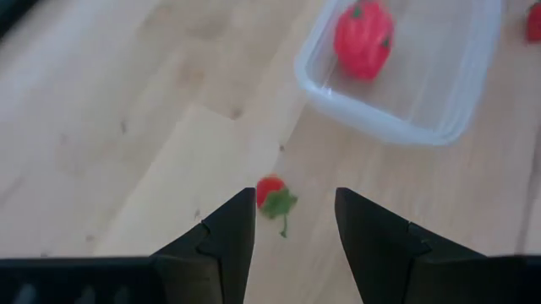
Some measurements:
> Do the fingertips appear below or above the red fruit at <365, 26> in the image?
below
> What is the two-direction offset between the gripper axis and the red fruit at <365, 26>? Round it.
6 cm to the right, then 8 cm up
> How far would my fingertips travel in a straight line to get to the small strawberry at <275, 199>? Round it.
approximately 9 cm
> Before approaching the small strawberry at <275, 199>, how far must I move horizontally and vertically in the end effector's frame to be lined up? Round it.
1 cm to the left, then 4 cm down
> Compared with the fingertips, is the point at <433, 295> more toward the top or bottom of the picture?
bottom
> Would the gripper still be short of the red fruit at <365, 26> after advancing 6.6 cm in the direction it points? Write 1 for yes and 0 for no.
1
